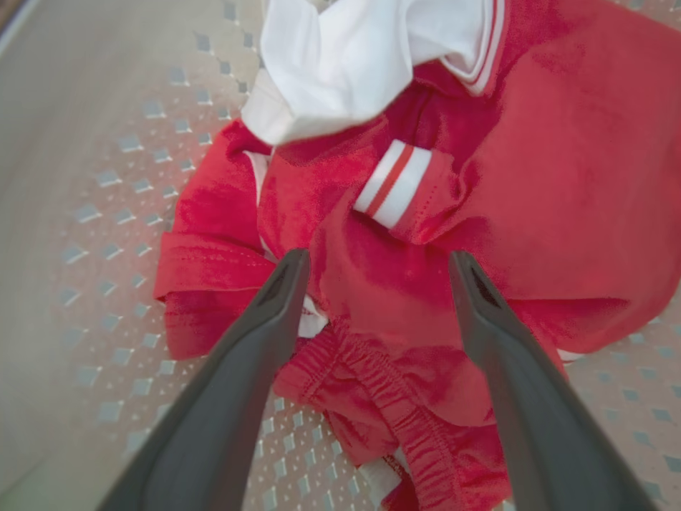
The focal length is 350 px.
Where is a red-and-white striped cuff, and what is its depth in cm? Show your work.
Pixel: (389, 189)
Edge pixels: (373, 218), (416, 147)
Span in the image = √((416 - 373)² + (218 - 147)²) = 83 px
True span ≈ 3.3 cm
Distance from the camera = focal length · true span / span in the image = 350 · 3.3 / 83 = 13.9 cm
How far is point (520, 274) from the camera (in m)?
0.139
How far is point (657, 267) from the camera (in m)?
0.153
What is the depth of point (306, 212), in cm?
13.7
